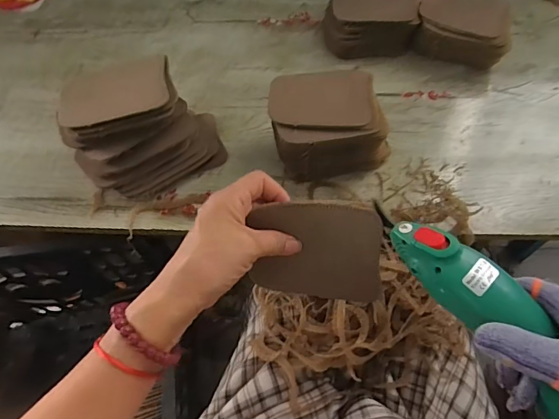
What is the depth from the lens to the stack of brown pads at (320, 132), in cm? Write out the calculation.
Edge pixels: (272, 125), (388, 125)
Real span across the line of sight ≈ 14.2 cm
Span in the image = 388 - 272 = 116 px
Focal length ≈ 420 px
Distance from the camera = focal length * real span / span in the image = 420 * 14.2 / 116 = 51.4 cm
